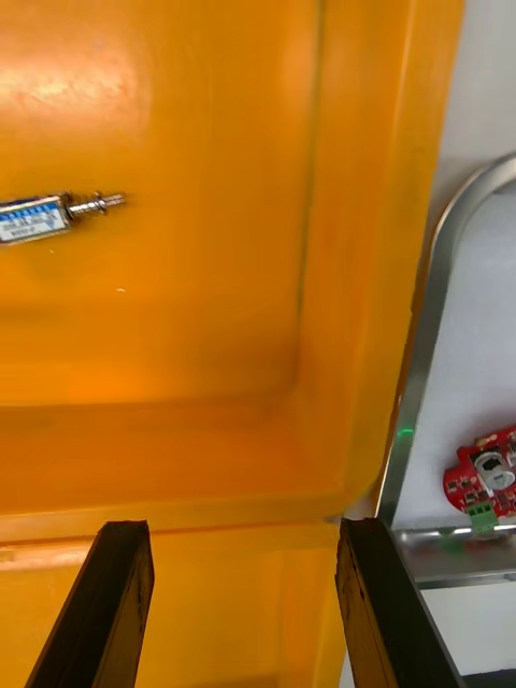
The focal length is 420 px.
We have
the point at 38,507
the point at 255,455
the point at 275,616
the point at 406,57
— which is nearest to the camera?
the point at 406,57

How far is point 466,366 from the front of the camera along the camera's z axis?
23.1 centimetres

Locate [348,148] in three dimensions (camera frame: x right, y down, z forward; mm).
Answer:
(35, -65, 147)

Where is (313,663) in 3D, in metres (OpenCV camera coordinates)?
(0.036, 0.181, 0.228)

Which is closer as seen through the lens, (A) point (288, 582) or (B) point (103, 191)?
(B) point (103, 191)

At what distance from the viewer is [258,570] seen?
28.1cm

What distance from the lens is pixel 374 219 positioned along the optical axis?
130mm

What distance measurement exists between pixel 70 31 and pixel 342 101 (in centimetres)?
10.2

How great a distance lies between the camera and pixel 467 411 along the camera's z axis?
0.24m

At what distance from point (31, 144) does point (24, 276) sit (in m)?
0.06

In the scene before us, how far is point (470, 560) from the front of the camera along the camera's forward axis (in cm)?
27.3

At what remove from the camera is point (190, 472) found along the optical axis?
0.587 ft

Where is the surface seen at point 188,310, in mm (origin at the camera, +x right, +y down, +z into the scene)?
(-28, -11, 201)

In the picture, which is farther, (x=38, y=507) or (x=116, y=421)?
(x=116, y=421)

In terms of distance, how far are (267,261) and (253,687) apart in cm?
35.0

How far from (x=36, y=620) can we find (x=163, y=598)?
0.278ft

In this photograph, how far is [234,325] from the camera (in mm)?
207

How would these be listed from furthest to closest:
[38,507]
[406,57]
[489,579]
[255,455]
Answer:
[489,579] → [255,455] → [38,507] → [406,57]

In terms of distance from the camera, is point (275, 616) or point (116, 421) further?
point (275, 616)

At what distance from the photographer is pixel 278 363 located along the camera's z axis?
218 millimetres

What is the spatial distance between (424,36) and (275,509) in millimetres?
165

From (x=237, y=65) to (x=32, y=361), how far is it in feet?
0.52

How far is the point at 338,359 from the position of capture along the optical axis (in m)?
0.17
